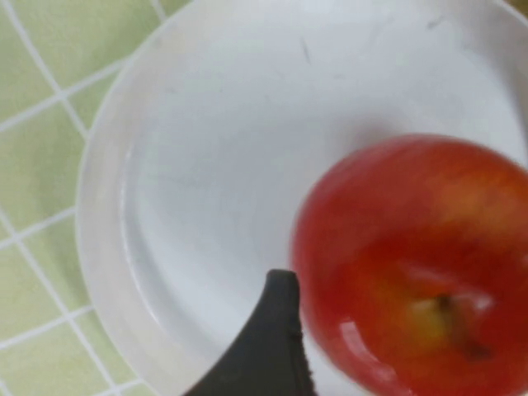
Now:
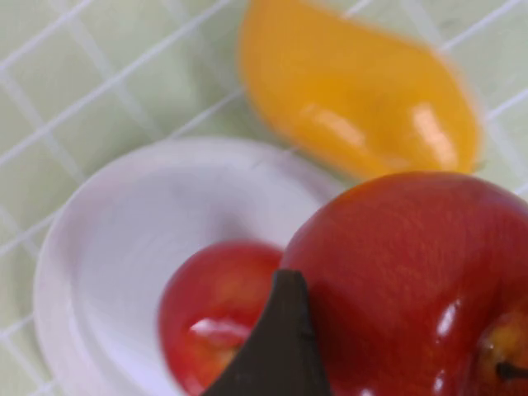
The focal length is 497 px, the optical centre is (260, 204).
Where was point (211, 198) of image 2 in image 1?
[329, 86]
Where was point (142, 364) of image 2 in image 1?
[199, 302]
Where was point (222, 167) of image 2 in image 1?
[354, 41]
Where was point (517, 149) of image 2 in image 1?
out of view
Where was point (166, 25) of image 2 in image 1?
out of view
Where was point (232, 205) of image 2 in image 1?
[358, 98]
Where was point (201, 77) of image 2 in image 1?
out of view
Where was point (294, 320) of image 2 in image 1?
on the gripper
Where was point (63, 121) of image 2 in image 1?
out of view
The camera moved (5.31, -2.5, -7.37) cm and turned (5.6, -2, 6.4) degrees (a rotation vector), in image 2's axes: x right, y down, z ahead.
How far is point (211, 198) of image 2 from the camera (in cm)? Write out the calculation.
Match in image 1: (329, 86)
Lens distortion: small
With the camera's turn undone = (329, 86) rotated by (-5.6, 2, -6.4) degrees = (335, 128)
Disparity in x = 335 − 211 = 124 px
Pixels from centre = 335 − 260 = 75 px
Depth = (focal length × move right − pixels from centre × move ahead) / disparity = (497 × 5.31 − 75 × (-7.37)) / 124 = (2639.07 − (-552.75)) / 124 = 3191.82 / 124 = 25.7 cm
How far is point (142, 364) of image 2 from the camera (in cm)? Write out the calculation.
Match in image 1: (199, 302)
Lens distortion: small
With the camera's turn undone = (199, 302) rotated by (-5.6, 2, -6.4) degrees = (229, 359)
Disparity in x = 229 − 142 = 87 px
Pixels from centre = 229 − 260 = -31 px
Depth = (focal length × move right − pixels from centre × move ahead) / disparity = (497 × 5.31 − (-31) × (-7.37)) / 87 = (2639.07 − 228.47) / 87 = 2410.6 / 87 = 27.7 cm
